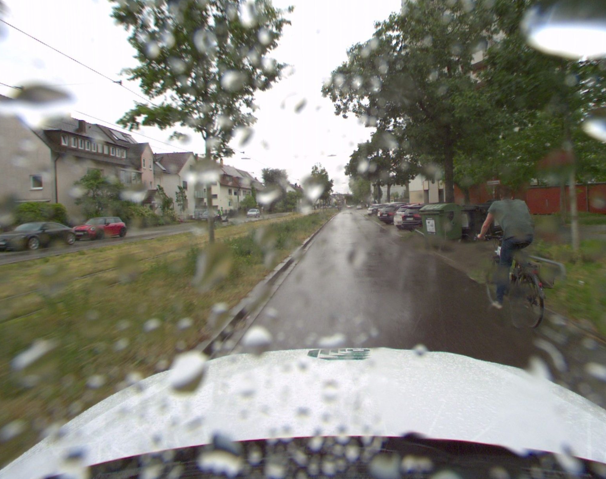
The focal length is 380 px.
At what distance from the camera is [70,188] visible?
36.0m

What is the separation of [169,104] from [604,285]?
716 centimetres

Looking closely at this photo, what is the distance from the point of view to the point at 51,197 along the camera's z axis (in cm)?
3384

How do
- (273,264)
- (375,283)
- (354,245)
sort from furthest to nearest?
(354,245), (273,264), (375,283)

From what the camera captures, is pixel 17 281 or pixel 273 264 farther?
pixel 17 281

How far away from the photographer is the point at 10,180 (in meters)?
34.1

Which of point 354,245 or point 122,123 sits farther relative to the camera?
point 354,245

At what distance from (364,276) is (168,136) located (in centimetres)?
466

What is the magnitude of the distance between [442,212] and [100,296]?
9.88m

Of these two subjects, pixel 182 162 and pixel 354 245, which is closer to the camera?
pixel 354 245

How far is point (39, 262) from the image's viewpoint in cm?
1383

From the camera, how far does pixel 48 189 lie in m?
33.7

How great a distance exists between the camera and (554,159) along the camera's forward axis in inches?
708

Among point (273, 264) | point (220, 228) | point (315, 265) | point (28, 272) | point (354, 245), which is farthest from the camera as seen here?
point (220, 228)

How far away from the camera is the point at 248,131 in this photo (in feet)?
27.0

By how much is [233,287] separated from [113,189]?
105 feet

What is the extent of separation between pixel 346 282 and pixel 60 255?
1243 centimetres

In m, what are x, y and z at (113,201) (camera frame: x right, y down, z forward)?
(-16.43, -3.36, 34.77)

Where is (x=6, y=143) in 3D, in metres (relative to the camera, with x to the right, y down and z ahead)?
(-24.94, -8.15, 33.88)

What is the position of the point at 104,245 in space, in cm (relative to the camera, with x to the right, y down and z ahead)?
(-882, 21, 1804)

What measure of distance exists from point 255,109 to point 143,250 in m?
10.8

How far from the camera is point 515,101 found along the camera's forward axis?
25.2 ft

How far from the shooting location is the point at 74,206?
36.5m
